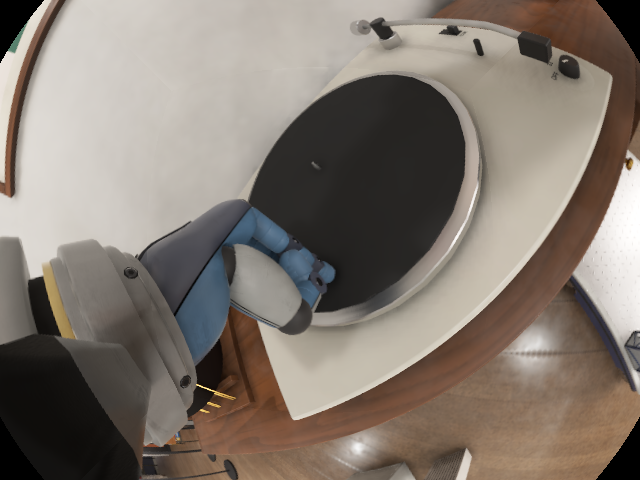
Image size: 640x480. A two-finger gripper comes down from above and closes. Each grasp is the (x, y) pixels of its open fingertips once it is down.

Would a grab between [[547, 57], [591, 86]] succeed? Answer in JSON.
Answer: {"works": true}

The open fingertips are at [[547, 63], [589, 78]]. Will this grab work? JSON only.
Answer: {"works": true}

